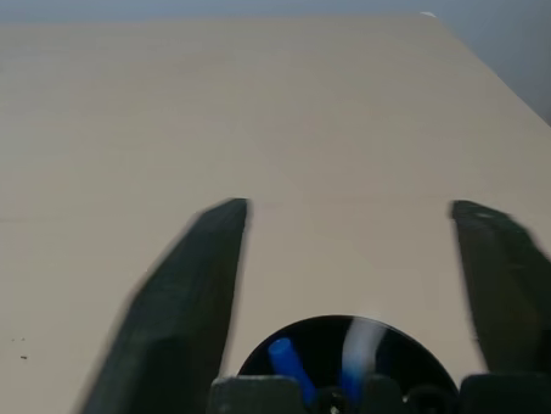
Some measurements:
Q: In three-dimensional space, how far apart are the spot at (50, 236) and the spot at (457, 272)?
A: About 34.0 centimetres
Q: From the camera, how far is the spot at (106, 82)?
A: About 68.2 centimetres
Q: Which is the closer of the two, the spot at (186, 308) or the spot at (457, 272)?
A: The spot at (186, 308)
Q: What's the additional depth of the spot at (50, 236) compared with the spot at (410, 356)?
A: About 23.7 centimetres
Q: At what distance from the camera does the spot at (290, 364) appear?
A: About 18.2 centimetres
